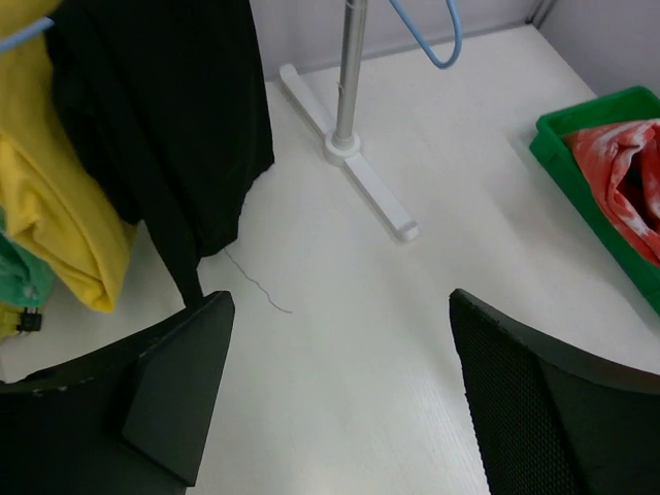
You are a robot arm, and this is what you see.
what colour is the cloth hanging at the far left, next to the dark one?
bright yellow
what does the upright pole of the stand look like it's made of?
shiny metal
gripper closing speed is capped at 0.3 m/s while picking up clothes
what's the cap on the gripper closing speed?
the gripper closing speed is capped at 0.3 m/s.
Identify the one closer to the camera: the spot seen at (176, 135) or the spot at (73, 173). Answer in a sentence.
The nearer to the camera, of the spot seen at (176, 135) and the spot at (73, 173), is the spot at (73, 173).
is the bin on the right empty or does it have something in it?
it has some patterned cloth in it.
